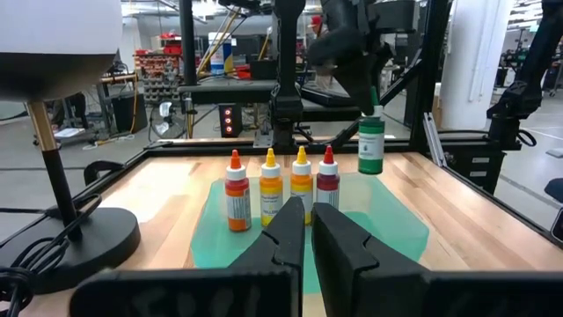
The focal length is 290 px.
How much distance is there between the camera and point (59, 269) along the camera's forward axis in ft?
1.11

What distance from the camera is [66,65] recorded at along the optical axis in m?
0.31

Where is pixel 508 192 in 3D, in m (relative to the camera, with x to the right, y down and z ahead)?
(1.778, 0.246, 2.235)

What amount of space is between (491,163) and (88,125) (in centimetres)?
488.6

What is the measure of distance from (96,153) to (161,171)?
3412 millimetres

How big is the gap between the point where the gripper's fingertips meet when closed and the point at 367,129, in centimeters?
29.5

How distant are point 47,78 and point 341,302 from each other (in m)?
0.38

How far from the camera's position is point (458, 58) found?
3.48 metres

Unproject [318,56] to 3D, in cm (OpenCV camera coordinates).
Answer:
(4.2, -12.8, 34.7)

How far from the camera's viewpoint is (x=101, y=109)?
394.7 centimetres

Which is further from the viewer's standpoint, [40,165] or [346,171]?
[40,165]

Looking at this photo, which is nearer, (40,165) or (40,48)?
(40,48)

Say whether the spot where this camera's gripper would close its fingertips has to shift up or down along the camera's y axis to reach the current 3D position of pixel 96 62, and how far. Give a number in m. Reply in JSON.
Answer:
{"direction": "up", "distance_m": 0.135}

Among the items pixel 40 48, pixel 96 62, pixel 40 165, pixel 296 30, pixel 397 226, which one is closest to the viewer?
pixel 40 48

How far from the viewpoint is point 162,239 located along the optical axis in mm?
447

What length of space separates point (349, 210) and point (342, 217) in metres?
0.42

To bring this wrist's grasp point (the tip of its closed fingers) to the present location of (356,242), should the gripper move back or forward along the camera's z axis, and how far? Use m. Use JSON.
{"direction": "back", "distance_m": 0.039}

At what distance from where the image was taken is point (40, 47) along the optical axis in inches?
11.26

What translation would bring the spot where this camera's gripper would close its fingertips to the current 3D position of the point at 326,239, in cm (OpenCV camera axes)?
(0.2, 0.3, -2.9)

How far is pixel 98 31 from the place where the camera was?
334mm

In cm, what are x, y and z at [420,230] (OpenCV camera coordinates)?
(16.6, 8.4, 34.6)

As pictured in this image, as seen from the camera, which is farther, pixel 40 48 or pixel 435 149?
pixel 435 149

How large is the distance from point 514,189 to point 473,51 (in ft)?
6.35

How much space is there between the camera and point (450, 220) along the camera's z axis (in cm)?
47.2

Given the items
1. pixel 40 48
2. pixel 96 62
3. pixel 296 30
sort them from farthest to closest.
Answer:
pixel 296 30 → pixel 96 62 → pixel 40 48

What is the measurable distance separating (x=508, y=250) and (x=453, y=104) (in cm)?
387.7

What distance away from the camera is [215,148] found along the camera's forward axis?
0.82 m
